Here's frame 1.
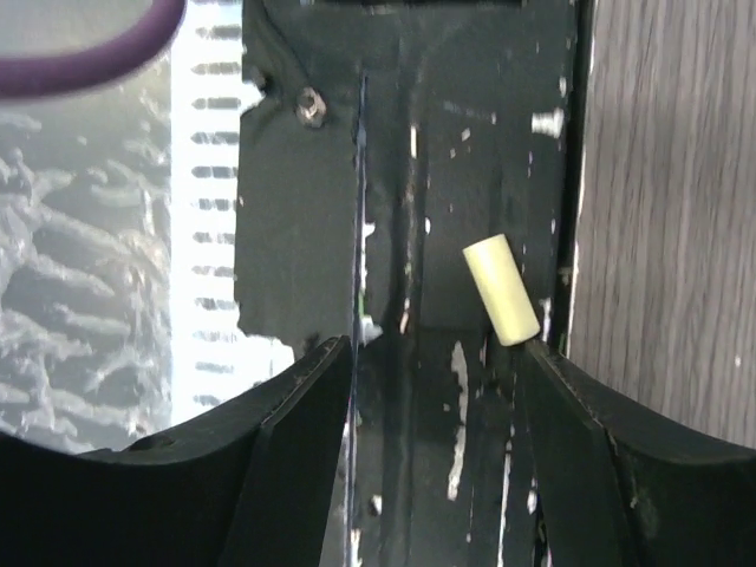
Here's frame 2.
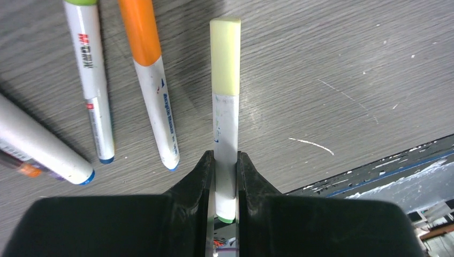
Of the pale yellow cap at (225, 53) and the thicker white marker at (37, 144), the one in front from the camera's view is the pale yellow cap.
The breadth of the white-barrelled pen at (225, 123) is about 12mm.
